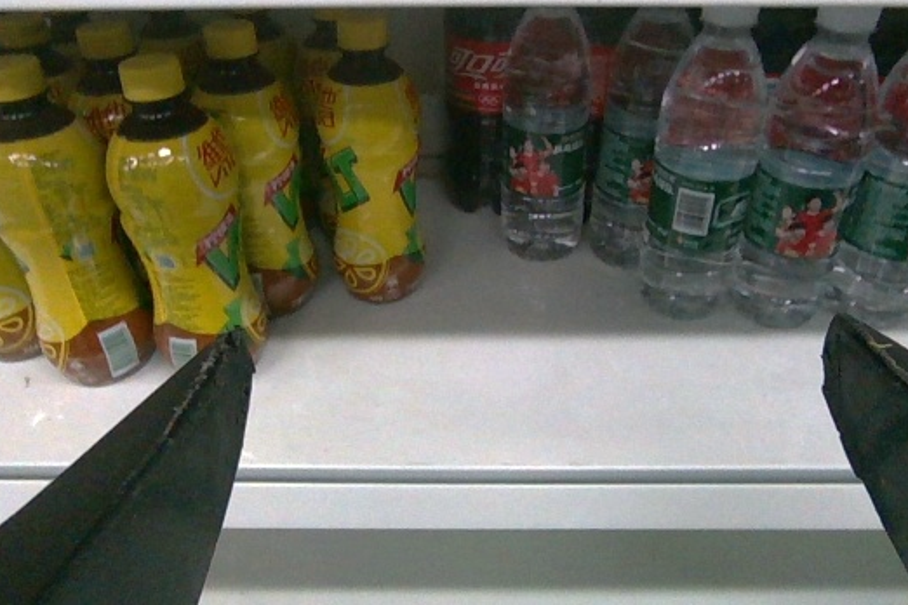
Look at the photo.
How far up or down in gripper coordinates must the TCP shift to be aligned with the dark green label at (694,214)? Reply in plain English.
For the arm to point straight at the dark green label at (694,214), its up/down shift in the gripper's frame is 161 mm down.
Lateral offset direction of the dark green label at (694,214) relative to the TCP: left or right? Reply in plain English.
The lateral correction needed for the dark green label at (694,214) is to the right.
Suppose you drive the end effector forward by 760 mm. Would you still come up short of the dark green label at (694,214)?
no
